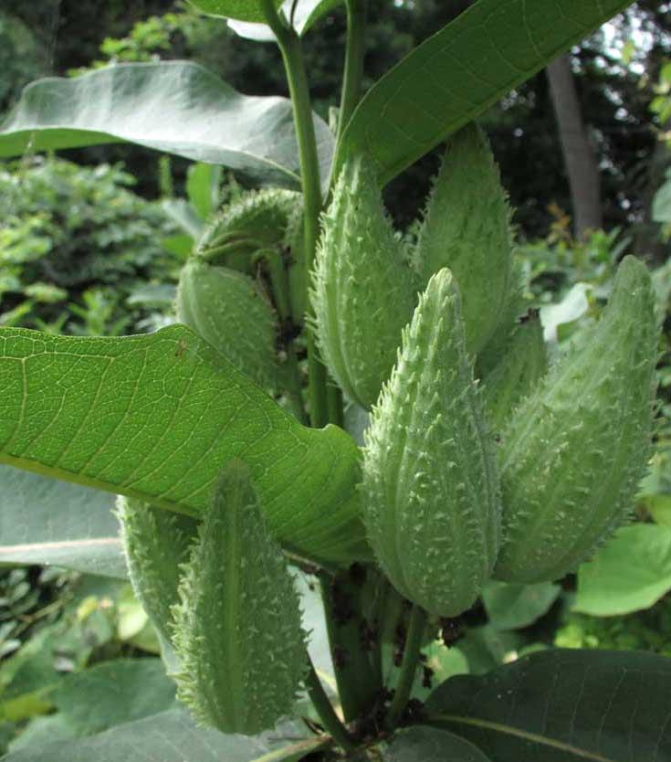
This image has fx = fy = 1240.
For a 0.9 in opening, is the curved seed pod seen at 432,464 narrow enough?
no

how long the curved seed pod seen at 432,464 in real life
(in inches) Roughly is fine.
around 4 in

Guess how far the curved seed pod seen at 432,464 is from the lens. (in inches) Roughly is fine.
Roughly 14 in from the viewpoint.

